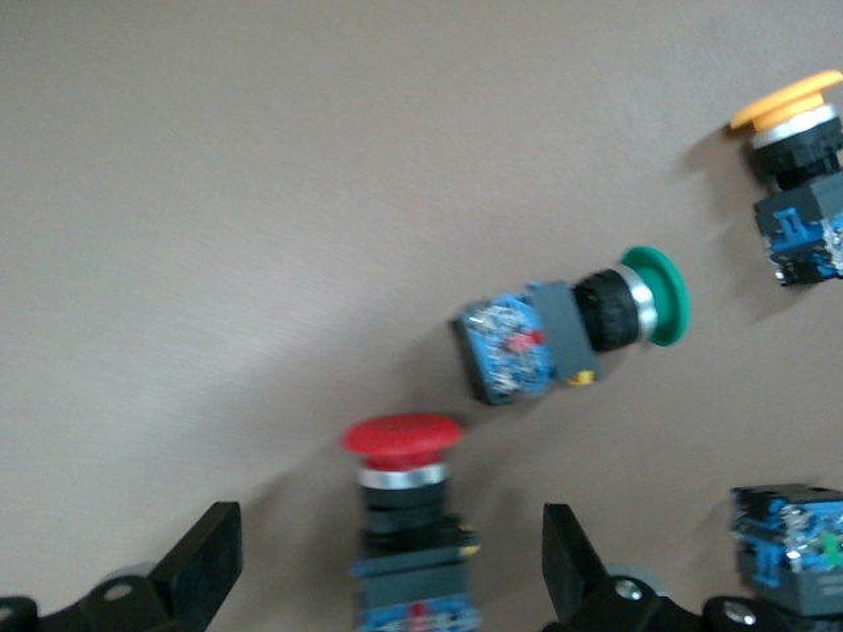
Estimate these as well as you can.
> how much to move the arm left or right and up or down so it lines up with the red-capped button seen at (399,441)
2 mm right and 24 mm up
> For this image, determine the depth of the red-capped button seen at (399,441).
~163 mm
